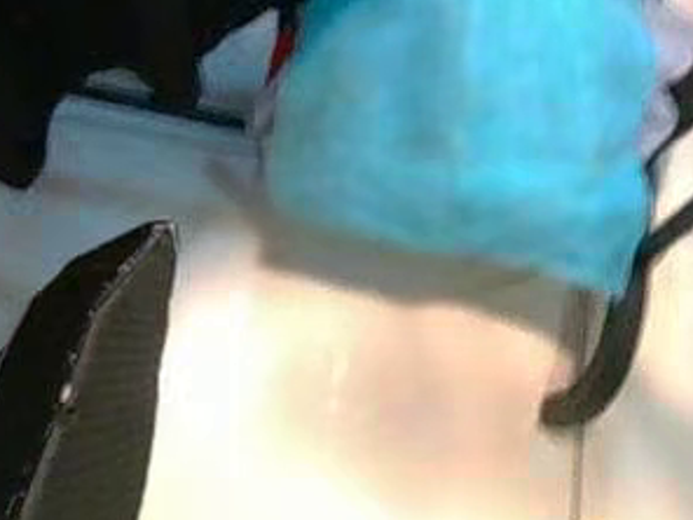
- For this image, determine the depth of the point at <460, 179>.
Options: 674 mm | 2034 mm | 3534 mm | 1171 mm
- 674 mm
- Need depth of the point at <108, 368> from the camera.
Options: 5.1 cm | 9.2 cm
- 9.2 cm
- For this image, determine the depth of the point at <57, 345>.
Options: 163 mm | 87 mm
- 87 mm
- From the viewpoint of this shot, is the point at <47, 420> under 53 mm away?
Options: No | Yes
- No
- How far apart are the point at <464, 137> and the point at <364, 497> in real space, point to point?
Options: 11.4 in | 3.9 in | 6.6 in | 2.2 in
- 11.4 in
